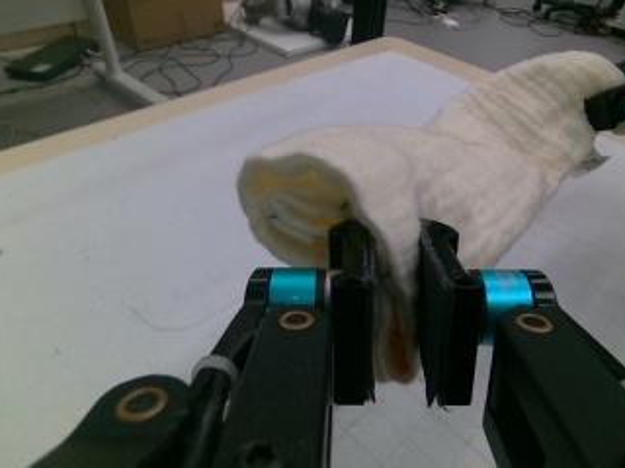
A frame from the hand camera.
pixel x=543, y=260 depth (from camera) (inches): 11.9
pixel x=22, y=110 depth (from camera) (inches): 67.9
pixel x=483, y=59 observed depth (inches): 91.9
